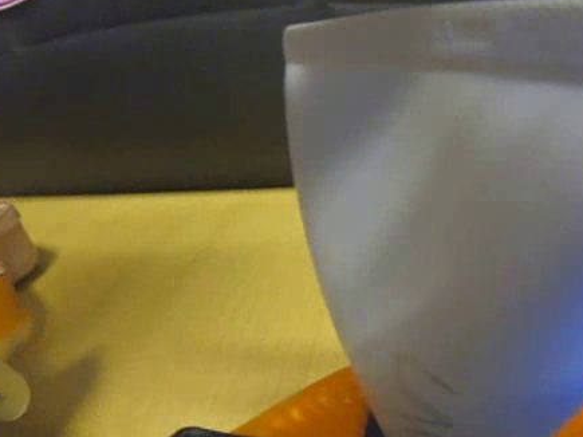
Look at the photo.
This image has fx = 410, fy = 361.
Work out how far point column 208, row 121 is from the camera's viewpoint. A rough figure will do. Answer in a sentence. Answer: The depth of point column 208, row 121 is 16 in.
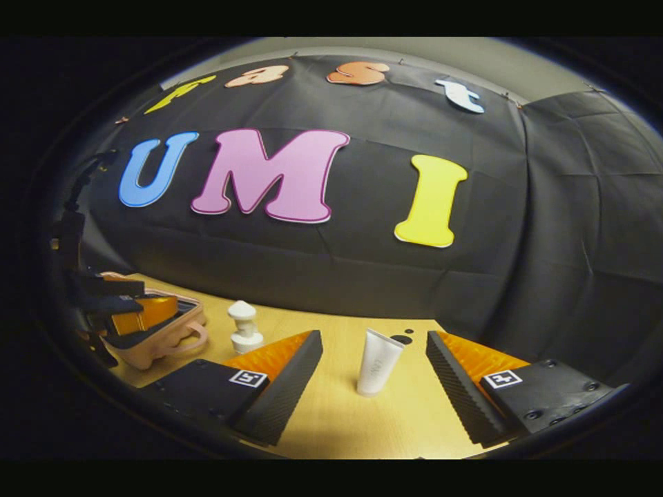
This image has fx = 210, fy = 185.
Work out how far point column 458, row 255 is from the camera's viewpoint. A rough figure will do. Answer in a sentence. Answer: The depth of point column 458, row 255 is 20 in.
